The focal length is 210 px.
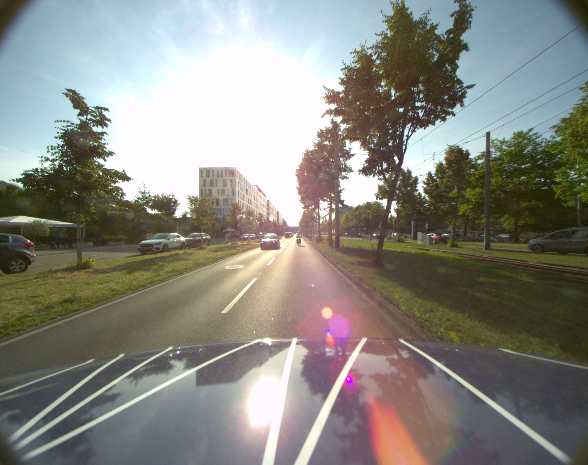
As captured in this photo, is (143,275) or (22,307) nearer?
(22,307)

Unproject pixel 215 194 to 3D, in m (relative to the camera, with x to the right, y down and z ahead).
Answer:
(-28.89, -14.71, 74.47)

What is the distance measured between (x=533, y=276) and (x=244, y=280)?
9.88 metres

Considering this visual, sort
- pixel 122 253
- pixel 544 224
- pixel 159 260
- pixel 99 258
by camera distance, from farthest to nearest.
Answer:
1. pixel 544 224
2. pixel 122 253
3. pixel 99 258
4. pixel 159 260

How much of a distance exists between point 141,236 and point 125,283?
32.7 m

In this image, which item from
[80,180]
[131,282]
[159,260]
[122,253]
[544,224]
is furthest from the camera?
[544,224]

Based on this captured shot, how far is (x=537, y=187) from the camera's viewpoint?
23.9 m

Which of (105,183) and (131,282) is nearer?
(131,282)

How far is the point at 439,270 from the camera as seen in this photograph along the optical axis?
8203 mm

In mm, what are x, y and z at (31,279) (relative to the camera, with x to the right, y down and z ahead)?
(-9388, 1591, 7340)

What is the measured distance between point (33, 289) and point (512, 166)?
42947 millimetres

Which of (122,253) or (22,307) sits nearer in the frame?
(22,307)

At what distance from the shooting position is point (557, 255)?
12116 millimetres

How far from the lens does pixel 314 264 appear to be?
10.8 m

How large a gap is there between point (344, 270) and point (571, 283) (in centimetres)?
639

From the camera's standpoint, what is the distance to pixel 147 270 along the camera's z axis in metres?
8.94

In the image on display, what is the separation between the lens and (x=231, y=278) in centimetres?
794

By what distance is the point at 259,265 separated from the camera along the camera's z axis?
1097 cm

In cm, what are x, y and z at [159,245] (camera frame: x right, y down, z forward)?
(-1044, 81, 1592)

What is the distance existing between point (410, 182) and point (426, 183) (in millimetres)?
7347

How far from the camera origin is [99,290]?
6210mm

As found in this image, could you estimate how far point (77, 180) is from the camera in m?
7.52

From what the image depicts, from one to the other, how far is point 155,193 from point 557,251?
70.0 m
